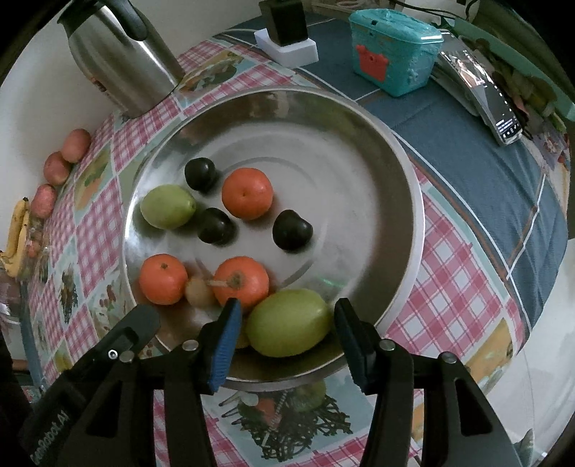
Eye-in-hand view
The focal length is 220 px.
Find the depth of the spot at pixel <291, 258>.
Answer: Roughly 15.9 cm.
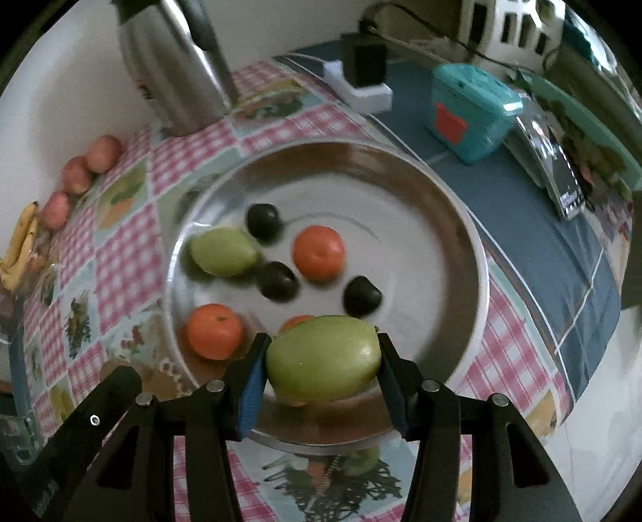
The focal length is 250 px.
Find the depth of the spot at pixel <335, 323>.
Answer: Roughly 10.3 cm.
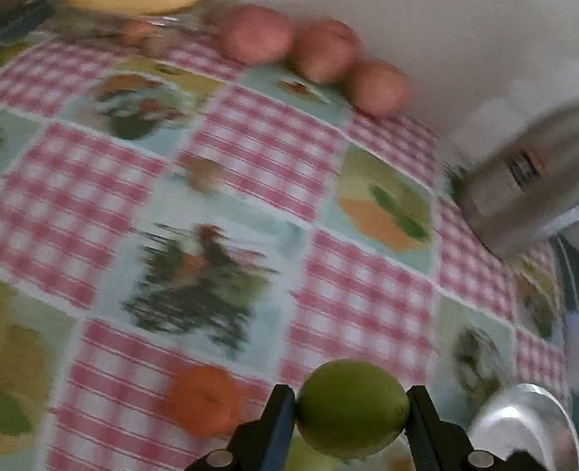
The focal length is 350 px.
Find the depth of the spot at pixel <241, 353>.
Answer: Roughly 20.4 cm.
